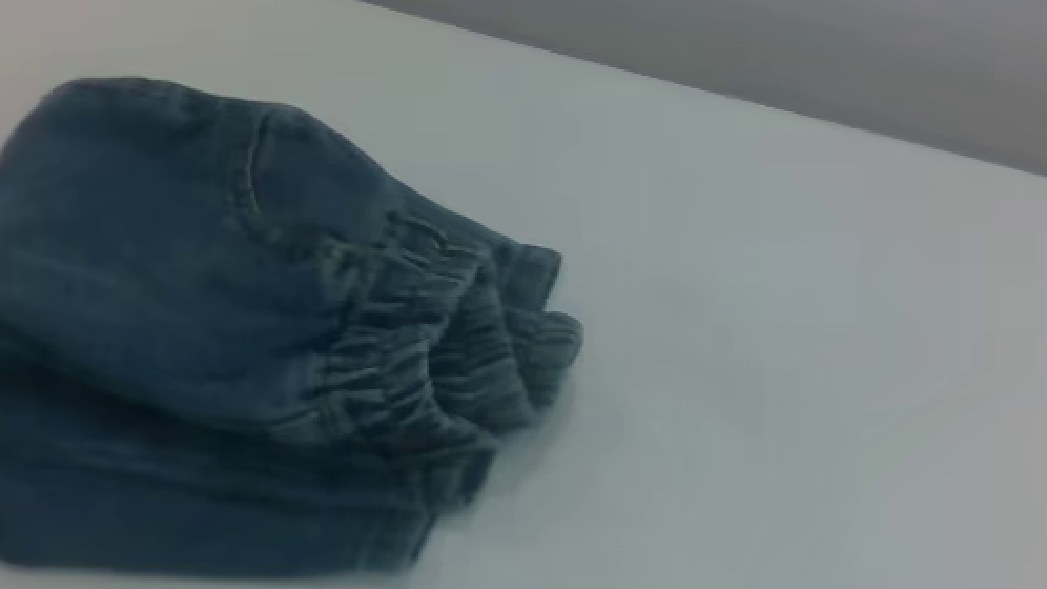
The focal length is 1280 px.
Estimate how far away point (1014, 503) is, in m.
0.57
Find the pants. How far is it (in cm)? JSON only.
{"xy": [144, 362], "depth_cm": 47.9}
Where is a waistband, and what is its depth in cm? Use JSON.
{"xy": [436, 354], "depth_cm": 48.7}
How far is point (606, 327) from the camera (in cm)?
61.1
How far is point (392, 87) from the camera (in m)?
0.72
